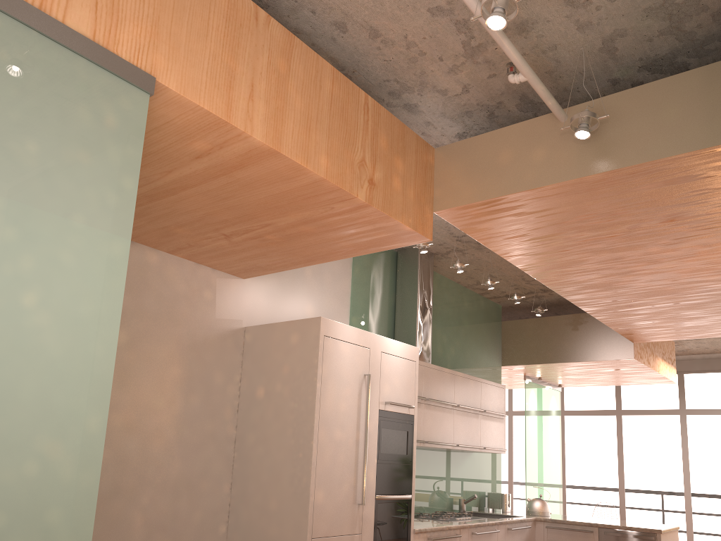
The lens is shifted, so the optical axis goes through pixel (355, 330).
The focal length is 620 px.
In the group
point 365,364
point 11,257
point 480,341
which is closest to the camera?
point 11,257

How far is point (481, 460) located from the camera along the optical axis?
23.3ft

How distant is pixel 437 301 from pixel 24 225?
5215 millimetres

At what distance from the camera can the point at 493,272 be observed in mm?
6570

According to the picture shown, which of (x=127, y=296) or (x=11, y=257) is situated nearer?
(x=11, y=257)

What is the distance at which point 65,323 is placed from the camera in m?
1.81

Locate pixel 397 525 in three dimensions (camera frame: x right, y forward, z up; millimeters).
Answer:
(299, 4499, -1406)

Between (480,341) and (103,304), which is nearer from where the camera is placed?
(103,304)

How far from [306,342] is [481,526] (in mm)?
2603

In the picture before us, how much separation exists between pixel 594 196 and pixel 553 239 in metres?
0.65

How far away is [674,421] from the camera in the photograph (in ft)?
34.2

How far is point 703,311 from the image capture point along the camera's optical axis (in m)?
5.40

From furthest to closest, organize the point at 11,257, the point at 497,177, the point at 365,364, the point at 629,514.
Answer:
the point at 629,514, the point at 365,364, the point at 497,177, the point at 11,257

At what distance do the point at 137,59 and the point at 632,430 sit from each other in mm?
10652

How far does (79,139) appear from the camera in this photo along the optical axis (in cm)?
189

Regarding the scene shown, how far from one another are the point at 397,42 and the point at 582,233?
5.25 ft

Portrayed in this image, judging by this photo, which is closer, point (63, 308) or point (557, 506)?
point (63, 308)

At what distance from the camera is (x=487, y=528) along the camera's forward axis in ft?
18.3

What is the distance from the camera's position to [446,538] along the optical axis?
4912 millimetres

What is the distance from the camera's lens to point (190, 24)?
227 centimetres

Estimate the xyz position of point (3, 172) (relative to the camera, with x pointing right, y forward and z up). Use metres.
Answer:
(-0.97, 1.71, 0.44)

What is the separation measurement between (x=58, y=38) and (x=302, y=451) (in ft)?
8.76

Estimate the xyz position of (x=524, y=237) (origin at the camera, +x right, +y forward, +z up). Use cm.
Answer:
(105, 389, 58)
